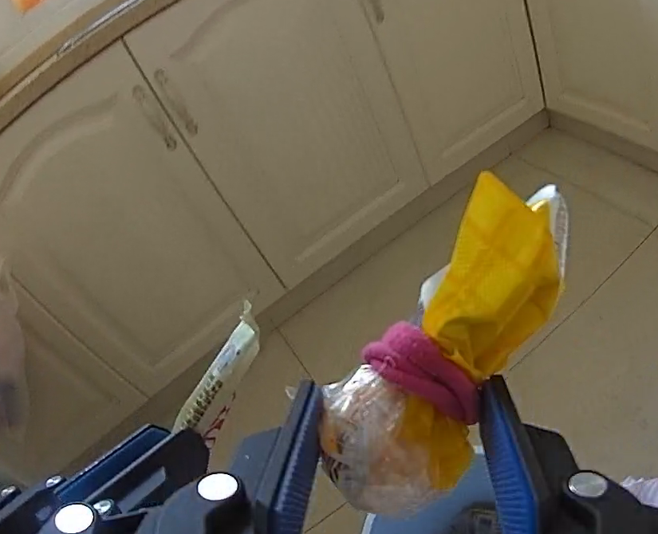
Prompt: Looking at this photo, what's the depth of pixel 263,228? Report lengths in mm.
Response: 1012 millimetres

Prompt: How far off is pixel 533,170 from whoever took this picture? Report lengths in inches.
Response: 46.3 inches

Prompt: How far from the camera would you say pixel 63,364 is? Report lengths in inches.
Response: 36.6 inches

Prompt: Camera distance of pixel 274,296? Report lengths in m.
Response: 1.107 metres

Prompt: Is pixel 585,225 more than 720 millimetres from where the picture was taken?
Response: yes

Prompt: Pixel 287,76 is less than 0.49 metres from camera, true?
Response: no

